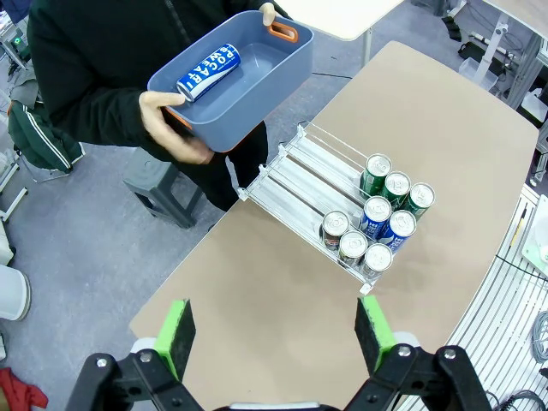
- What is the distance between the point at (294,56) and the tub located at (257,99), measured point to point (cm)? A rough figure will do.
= 10
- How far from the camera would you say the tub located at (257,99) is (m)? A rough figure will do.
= 0.49
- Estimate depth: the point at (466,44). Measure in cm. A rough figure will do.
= 196
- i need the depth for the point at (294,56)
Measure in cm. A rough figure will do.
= 49
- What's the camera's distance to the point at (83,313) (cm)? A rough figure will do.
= 159
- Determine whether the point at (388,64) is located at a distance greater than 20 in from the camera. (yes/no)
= Yes.
